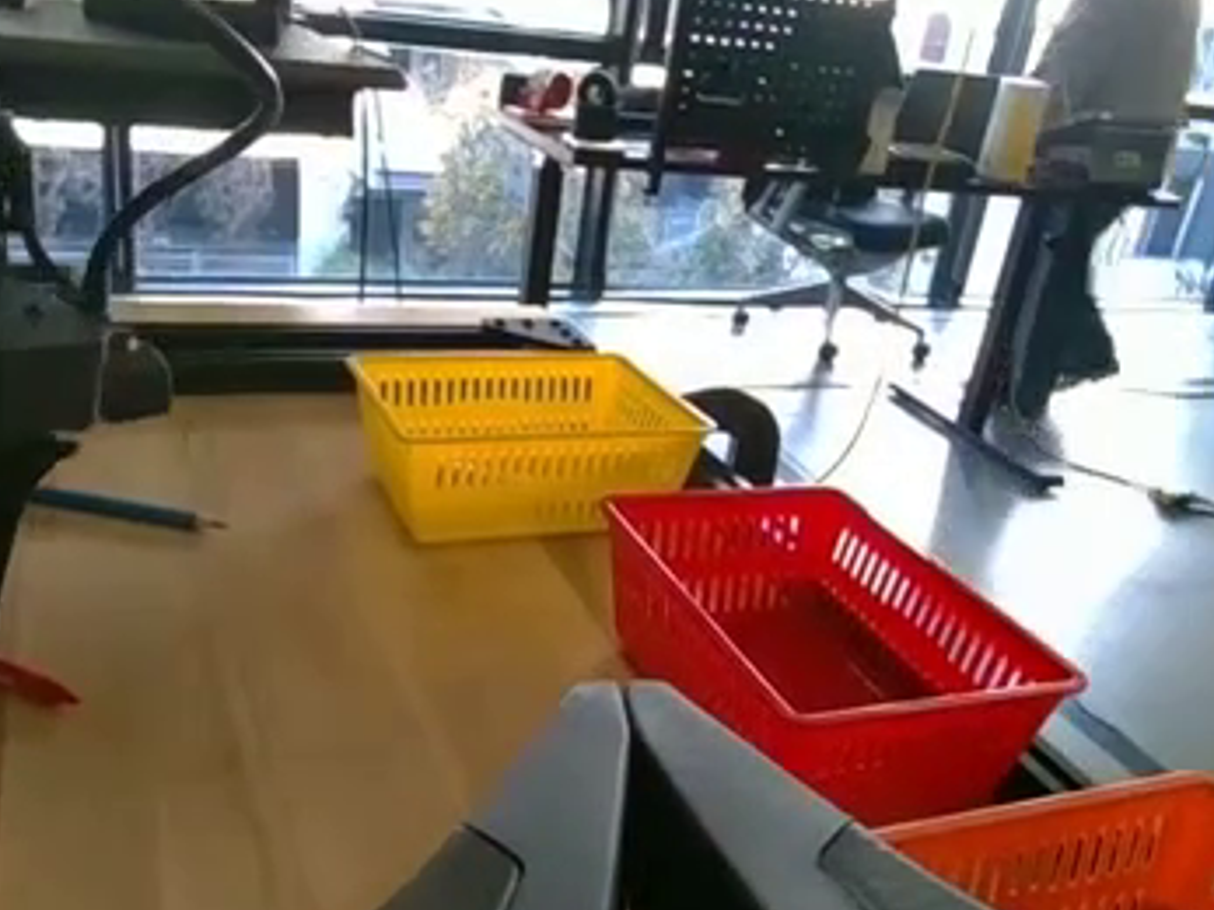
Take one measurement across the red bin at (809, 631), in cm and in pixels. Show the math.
Physical size ≈ 17.0 cm
Edge pixels: (616, 499), (1011, 765)
Size in the image = sqrt((1011 - 616)^2 + (765 - 499)^2) = 476 px
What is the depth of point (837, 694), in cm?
43.6
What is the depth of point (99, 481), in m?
0.538
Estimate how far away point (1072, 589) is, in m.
2.479
